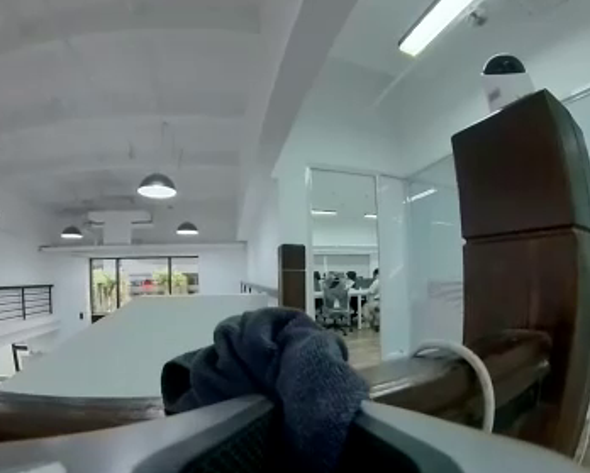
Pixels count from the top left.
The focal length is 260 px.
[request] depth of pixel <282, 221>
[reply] Approx. 8.6 ft.
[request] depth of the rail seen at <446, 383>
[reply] Approx. 0.4 ft.
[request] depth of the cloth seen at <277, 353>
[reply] Approx. 0.3 ft.
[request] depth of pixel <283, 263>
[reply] Approx. 4.8 ft.
